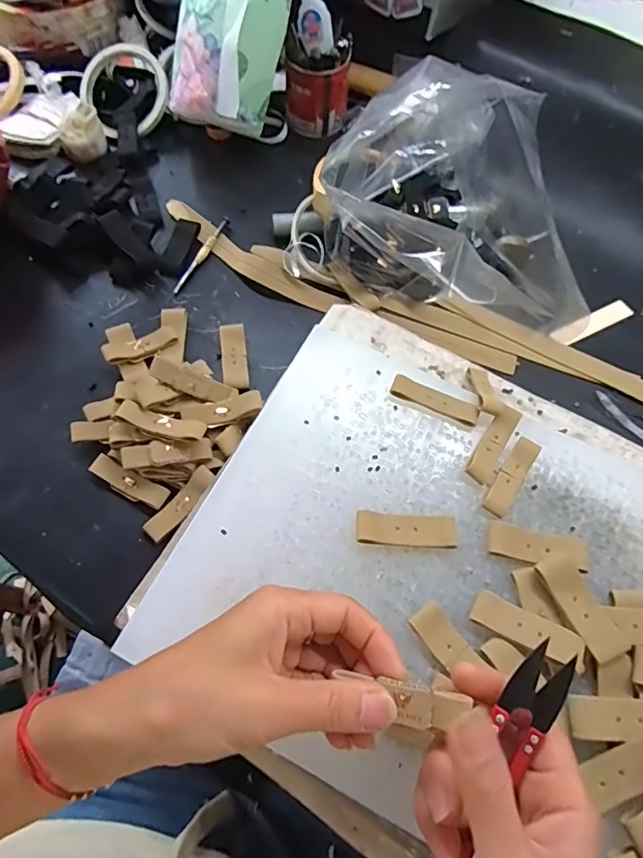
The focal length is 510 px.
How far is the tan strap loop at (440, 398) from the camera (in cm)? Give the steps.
Edges: (391, 383), (478, 418)
Actual size across the view ≈ 6.6 cm
Apparent size = √((478 − 391)² + (418 − 383)²) = 94 px
Distance = focal length × actual size / apparent size = 510 × 6.6 / 94 = 35.8 cm
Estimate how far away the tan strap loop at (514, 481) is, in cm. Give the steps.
Edges: (530, 439), (491, 513)
Actual size across the view ≈ 5.5 cm
Apparent size = √((530 − 491)² + (513 − 439)²) = 84 px
Distance = focal length × actual size / apparent size = 510 × 5.5 / 84 = 33.4 cm
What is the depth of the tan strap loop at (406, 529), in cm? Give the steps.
Edges: (355, 526), (457, 534)
Actual size across the view ≈ 6.4 cm
Apparent size = √((457 − 355)² + (534 − 526)²) = 102 px
Distance = focal length × actual size / apparent size = 510 × 6.4 / 102 = 32.0 cm
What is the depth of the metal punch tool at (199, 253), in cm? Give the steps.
Edges: (227, 218), (175, 296)
Actual size across the view ≈ 8.6 cm
Apparent size = √((227 − 175)² + (296 − 218)²) = 94 px
Distance = focal length × actual size / apparent size = 510 × 8.6 / 94 = 46.7 cm
